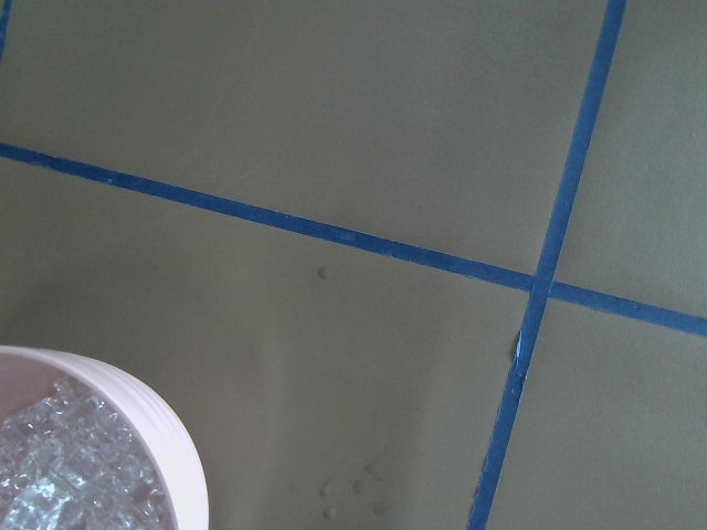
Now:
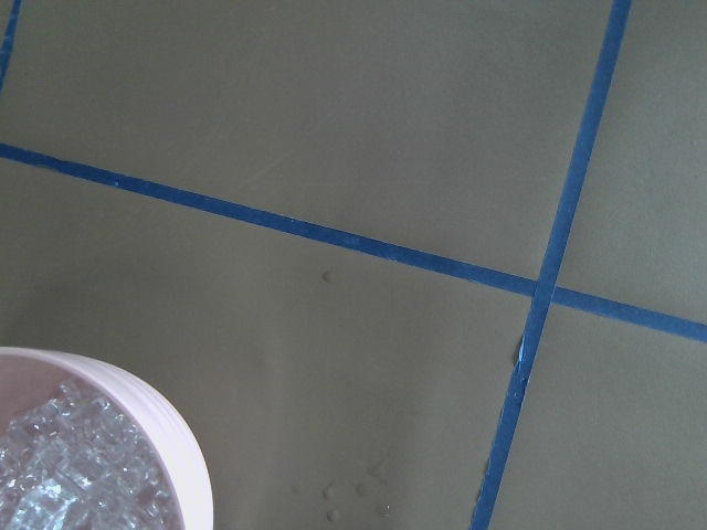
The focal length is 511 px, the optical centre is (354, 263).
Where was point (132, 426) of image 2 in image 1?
[126, 425]
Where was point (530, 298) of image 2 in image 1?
[528, 293]
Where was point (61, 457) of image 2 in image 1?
[55, 456]
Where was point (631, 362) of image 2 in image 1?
[630, 357]
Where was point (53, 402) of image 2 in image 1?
[47, 401]
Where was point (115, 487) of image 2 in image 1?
[109, 486]
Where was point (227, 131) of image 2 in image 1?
[220, 127]
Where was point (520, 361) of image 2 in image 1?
[518, 357]
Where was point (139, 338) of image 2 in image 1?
[134, 336]
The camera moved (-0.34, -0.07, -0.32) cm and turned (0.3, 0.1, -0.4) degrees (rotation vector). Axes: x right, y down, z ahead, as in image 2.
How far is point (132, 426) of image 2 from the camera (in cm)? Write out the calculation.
Same point in image 1: (126, 425)
Lens distortion: small
Without the rotation = (126, 425) rotated by (-0.3, -0.1, 0.4) degrees = (123, 426)
Parallax in x = 123 - 132 = -9 px, too small to triangulate
Estimated depth: about 29.5 cm
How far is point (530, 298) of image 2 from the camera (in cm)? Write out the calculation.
Same point in image 1: (528, 293)
Lens distortion: small
Without the rotation = (528, 293) rotated by (-0.3, -0.1, 0.4) degrees = (527, 297)
Parallax in x = 527 - 530 = -3 px, too small to triangulate
Estimated depth: about 30.7 cm
